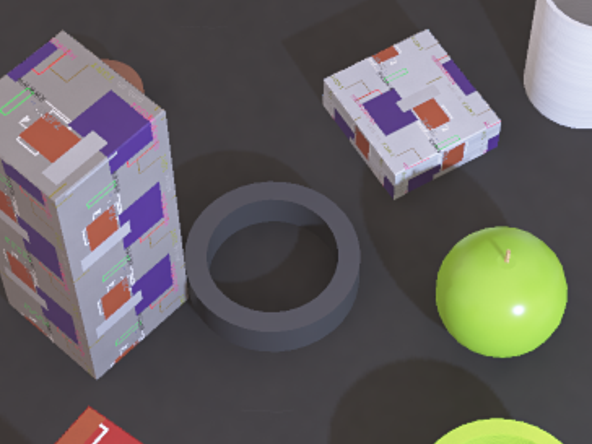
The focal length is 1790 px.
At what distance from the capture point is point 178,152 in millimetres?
1104

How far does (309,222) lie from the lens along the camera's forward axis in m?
1.06

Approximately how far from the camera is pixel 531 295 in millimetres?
976

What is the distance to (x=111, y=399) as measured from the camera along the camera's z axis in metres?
1.01

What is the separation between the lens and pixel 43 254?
934mm
